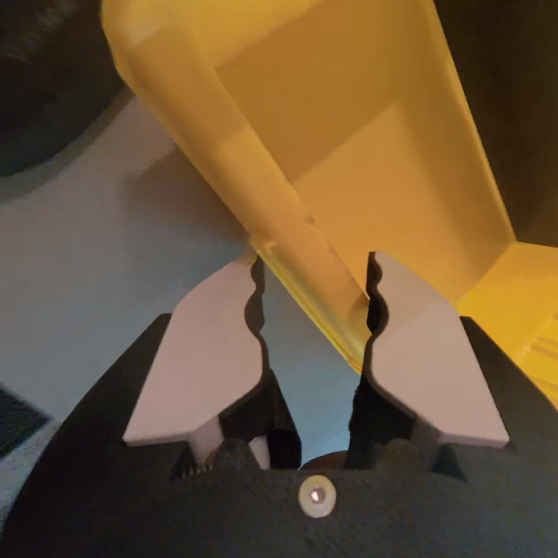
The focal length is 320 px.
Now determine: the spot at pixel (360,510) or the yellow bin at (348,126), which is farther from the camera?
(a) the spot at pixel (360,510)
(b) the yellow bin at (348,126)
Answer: b
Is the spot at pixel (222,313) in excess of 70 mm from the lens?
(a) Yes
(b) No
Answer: a
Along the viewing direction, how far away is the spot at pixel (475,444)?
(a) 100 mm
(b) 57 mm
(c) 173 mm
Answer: b
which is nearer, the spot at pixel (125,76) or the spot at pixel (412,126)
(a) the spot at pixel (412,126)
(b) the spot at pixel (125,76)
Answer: b
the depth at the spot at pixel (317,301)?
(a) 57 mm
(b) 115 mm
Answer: b
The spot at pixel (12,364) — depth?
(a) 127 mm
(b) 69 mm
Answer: a
